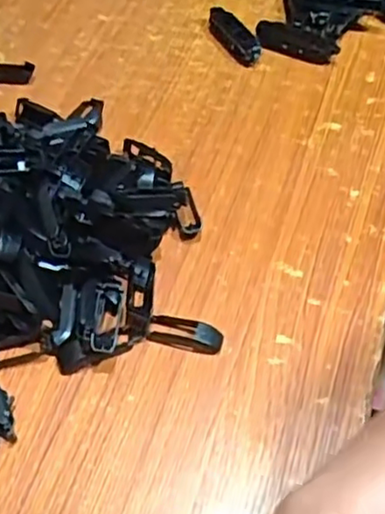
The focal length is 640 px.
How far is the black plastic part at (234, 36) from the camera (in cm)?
60.8
